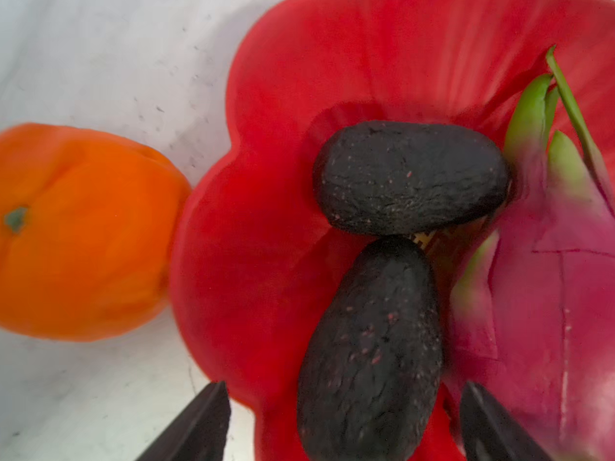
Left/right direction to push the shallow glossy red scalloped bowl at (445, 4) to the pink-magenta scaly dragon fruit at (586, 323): right.
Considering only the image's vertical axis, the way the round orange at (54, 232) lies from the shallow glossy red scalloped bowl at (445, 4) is down.
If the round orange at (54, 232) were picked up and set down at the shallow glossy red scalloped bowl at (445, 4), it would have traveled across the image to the right.
